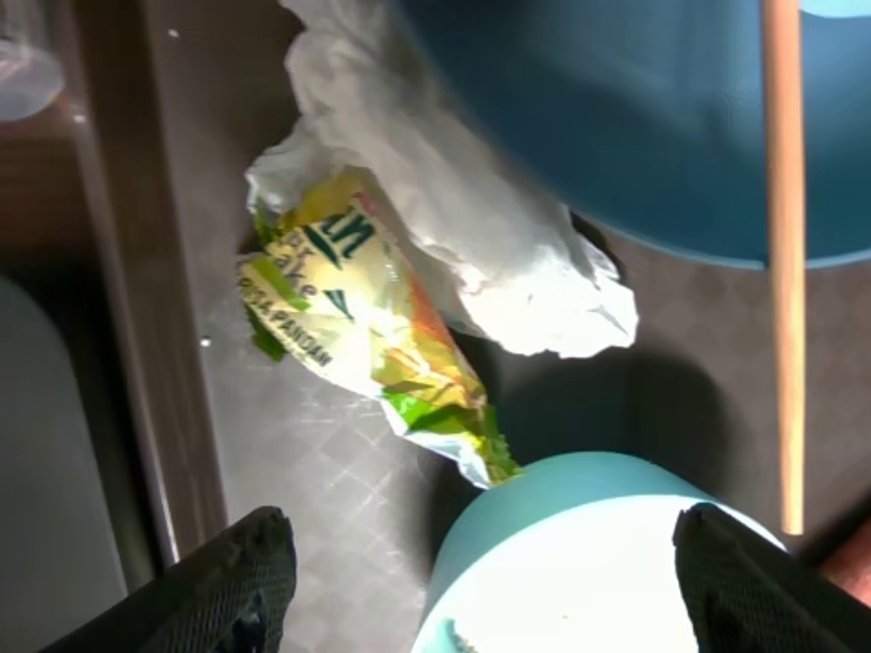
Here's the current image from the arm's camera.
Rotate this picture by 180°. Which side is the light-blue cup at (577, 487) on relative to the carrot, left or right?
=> right
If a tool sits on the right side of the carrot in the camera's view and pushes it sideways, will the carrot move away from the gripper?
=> no
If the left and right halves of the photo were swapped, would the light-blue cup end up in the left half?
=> yes
